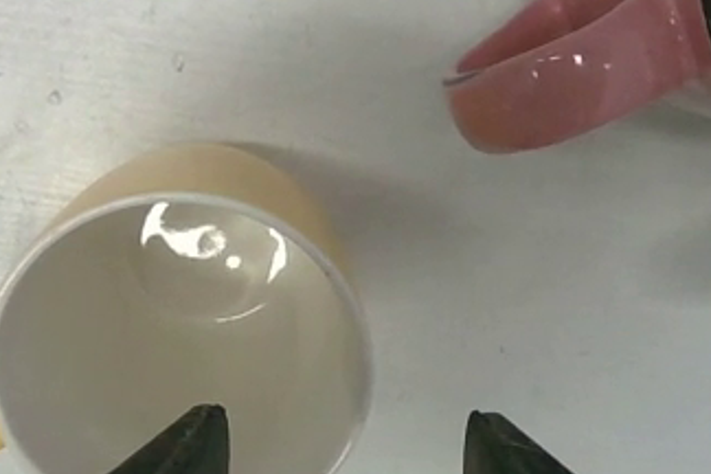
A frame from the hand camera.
- After turning this image 90 degrees to the left, is the yellow mug in the top or bottom half?
= bottom
- Is the yellow mug inside a full-height crop that spans from the image's left edge to the gripper?
= yes
